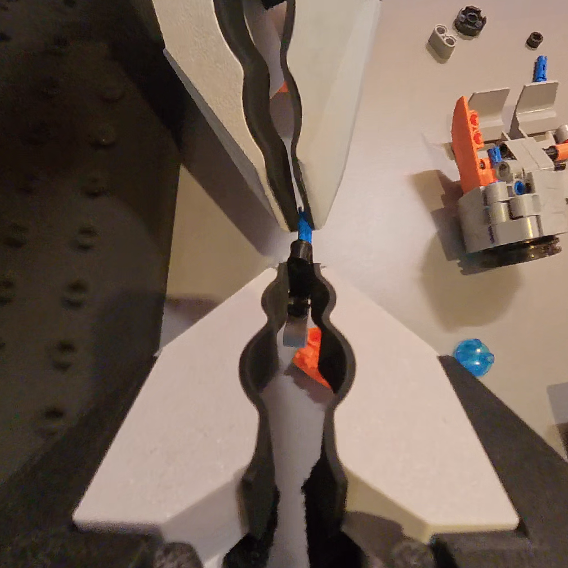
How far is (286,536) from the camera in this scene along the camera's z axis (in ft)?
0.521

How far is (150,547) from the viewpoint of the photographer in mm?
59

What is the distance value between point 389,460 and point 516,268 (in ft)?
0.550

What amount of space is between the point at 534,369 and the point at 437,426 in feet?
0.464

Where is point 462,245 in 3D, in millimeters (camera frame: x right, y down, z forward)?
(83, -17, 209)

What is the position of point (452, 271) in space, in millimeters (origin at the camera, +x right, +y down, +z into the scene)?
(77, -5, 203)

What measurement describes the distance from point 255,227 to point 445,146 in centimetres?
10.6

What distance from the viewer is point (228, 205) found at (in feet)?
0.669

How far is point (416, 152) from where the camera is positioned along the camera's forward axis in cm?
22.4

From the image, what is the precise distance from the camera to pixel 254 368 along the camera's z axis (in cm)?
9.7

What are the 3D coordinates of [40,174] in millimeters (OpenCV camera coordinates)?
(-91, -40, 177)

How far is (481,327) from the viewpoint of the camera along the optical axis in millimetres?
195

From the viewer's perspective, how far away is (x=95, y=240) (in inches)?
6.66

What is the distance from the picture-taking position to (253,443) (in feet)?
0.241

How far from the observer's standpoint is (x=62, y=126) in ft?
0.606
